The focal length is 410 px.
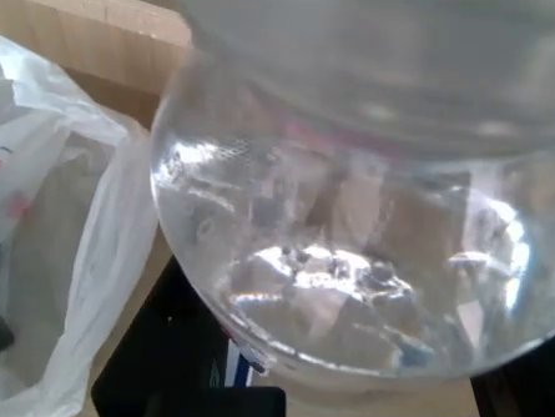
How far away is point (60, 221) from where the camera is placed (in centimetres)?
44.1

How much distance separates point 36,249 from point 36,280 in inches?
1.30

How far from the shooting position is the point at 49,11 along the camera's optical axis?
0.427 metres

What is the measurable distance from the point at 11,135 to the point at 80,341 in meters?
0.232

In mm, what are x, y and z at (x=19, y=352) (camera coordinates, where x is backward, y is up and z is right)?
(-386, -133, -237)

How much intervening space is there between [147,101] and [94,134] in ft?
0.244

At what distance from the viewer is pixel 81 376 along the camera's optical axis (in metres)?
0.352

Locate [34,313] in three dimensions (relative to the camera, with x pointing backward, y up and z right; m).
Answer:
(-0.400, -0.101, -0.232)

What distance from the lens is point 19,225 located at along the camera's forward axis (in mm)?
435

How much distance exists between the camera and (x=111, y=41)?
0.439m

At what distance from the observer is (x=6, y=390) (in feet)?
1.220

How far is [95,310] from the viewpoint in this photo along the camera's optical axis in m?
0.347

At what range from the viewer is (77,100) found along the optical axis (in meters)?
0.456

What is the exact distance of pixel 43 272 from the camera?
1.371 feet

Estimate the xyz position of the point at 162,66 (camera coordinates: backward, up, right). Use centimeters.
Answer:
(-45.6, 15.6, -12.5)
